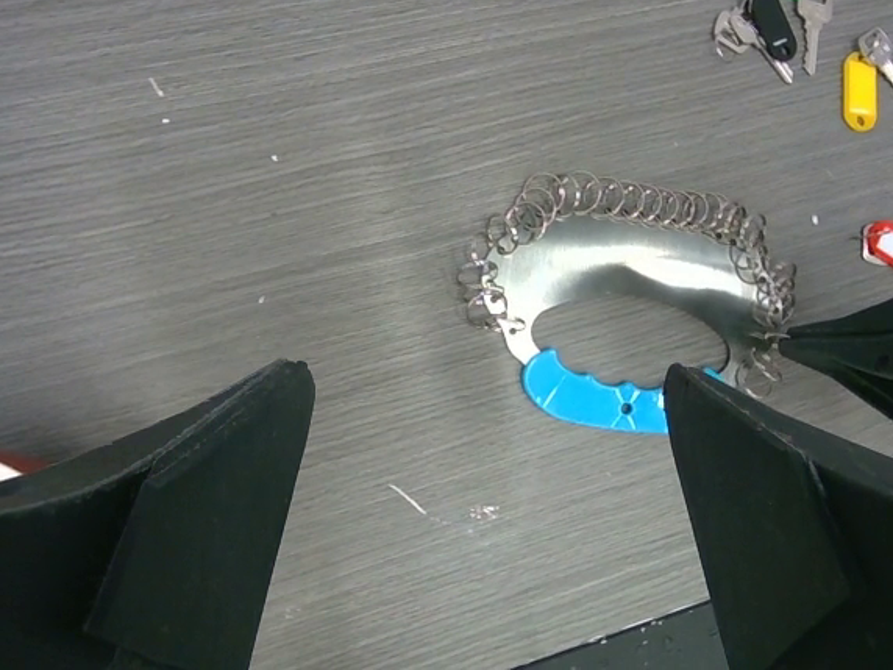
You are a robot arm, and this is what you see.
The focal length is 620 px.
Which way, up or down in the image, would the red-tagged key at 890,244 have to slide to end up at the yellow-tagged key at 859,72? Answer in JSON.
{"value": "up"}

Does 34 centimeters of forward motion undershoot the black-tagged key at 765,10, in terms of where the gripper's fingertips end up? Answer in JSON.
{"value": false}

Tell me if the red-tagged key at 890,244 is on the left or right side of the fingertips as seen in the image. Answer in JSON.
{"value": "right"}

